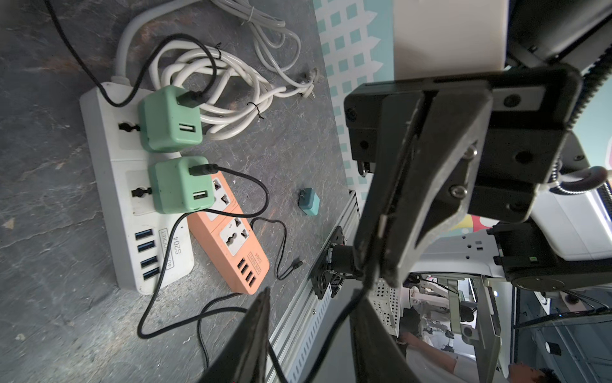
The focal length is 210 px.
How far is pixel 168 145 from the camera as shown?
163 mm

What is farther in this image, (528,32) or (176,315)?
(176,315)

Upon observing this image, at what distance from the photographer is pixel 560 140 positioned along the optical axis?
0.305 ft

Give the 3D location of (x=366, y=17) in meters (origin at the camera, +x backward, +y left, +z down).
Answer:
(-0.609, -0.164, -0.450)

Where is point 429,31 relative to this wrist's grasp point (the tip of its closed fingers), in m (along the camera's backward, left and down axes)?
(-0.004, -0.056, -0.118)

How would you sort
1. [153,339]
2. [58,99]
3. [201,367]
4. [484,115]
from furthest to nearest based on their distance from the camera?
1. [201,367]
2. [153,339]
3. [58,99]
4. [484,115]

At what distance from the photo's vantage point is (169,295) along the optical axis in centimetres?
21.1

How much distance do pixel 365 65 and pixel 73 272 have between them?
723 mm

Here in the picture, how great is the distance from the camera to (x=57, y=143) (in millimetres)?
154

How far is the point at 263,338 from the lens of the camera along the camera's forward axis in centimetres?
8.5

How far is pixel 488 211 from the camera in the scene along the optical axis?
11.9cm

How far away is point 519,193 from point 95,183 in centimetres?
28.4

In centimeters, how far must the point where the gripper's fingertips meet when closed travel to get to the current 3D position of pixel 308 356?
42.3

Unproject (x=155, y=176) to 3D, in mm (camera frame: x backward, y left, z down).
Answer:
(-173, 124, -8)

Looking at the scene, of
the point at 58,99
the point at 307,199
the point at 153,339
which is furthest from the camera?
the point at 307,199

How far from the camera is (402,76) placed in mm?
119

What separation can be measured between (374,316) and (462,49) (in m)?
0.117

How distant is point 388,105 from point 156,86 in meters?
0.217

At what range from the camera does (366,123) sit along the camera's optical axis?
129 mm

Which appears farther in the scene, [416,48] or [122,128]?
[122,128]

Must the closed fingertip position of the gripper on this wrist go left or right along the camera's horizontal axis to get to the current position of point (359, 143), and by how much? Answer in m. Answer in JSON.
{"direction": "right", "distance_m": 0.034}

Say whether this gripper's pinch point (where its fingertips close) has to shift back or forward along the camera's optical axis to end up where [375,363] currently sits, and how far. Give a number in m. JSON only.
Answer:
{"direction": "back", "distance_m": 0.032}

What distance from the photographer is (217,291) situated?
0.258 meters

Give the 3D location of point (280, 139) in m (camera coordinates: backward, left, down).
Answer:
(-0.406, 0.053, -0.082)

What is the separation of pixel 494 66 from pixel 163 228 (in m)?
0.245

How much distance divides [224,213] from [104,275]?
0.102 m
